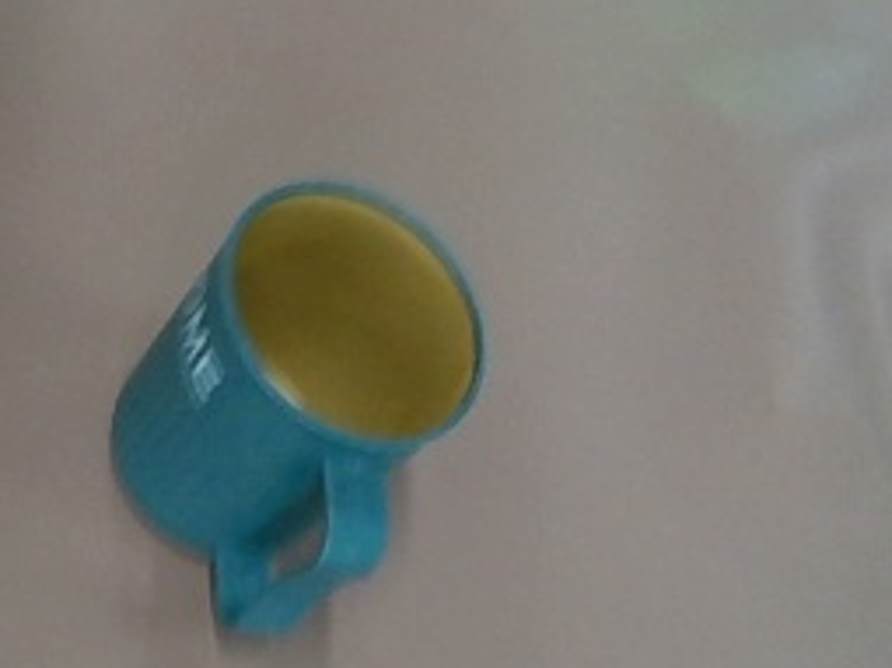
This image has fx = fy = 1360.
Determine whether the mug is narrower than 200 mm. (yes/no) yes
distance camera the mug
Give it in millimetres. 402 mm
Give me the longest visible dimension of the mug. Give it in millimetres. 116 mm
